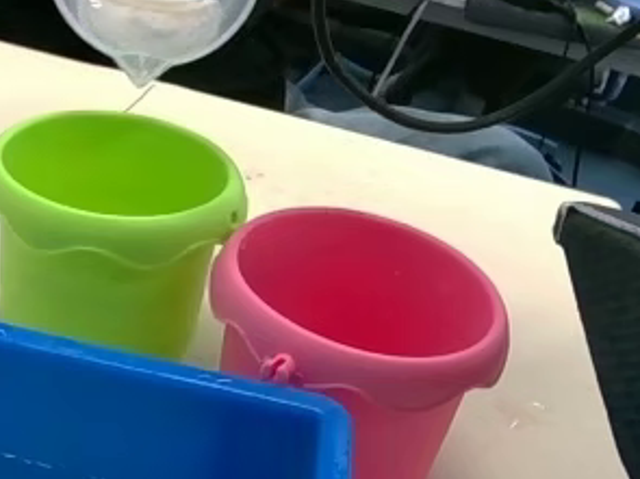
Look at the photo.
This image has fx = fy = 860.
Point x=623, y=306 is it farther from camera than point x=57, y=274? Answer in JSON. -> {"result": false}
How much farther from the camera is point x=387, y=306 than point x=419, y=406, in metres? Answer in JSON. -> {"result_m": 0.083}
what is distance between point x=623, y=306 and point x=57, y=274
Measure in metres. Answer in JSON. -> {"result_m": 0.270}
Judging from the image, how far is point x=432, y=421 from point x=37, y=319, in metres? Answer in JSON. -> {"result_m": 0.162}
